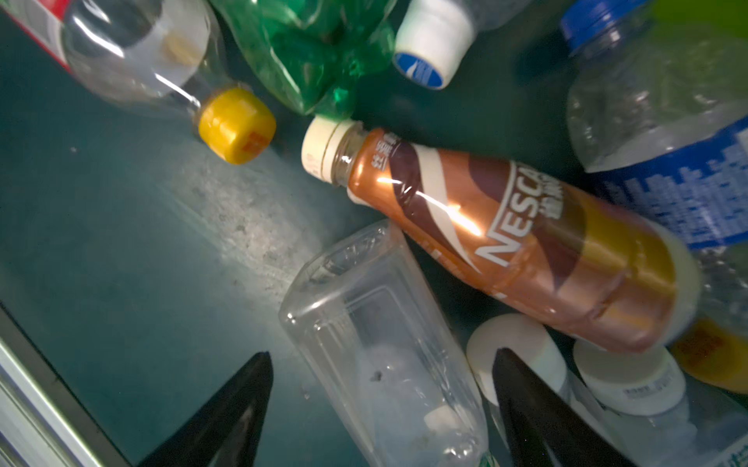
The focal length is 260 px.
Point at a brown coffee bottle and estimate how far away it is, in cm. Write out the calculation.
Position in the image: (526, 242)
Edges: (472, 286), (526, 165)
Apparent span = sqrt((526 - 472)^2 + (286 - 165)^2) = 133 px
Actual span: about 5.4 cm
Distance from the camera = focal length * actual span / apparent span = 260 * 5.4 / 133 = 10.6 cm
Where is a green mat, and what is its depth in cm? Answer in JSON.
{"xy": [121, 263], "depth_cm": 15.6}
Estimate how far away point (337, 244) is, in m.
0.15
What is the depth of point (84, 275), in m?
0.16
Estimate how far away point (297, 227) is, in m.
0.15
